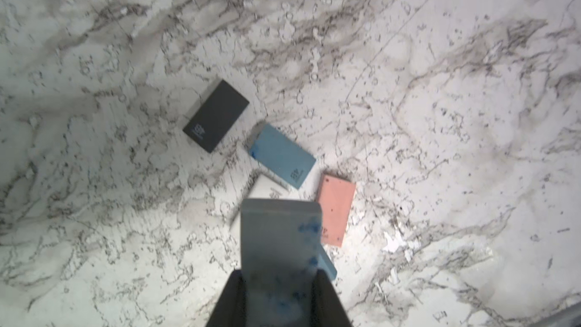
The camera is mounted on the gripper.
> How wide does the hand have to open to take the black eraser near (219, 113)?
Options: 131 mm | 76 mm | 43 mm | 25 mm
25 mm
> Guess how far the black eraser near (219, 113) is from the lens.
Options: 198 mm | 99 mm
198 mm
